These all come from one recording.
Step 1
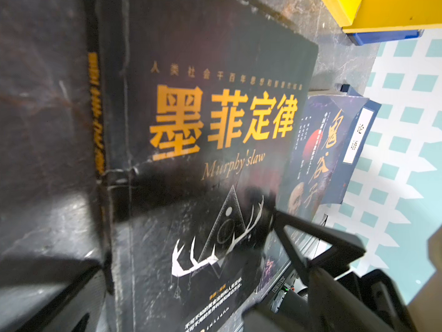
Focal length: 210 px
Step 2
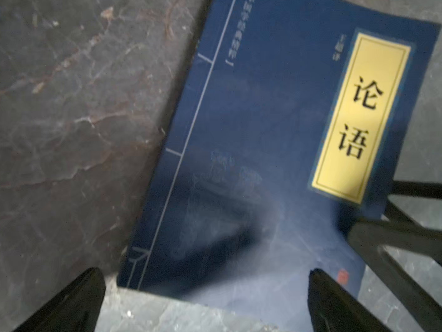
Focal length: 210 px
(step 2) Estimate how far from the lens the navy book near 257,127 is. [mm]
around 118 mm
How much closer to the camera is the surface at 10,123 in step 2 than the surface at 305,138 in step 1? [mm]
129 mm
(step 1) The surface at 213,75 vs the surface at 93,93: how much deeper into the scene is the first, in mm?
around 26 mm
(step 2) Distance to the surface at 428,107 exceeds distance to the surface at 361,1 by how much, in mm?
around 47 mm
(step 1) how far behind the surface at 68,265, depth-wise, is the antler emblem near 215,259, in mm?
around 66 mm
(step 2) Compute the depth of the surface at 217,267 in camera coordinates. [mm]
around 115 mm
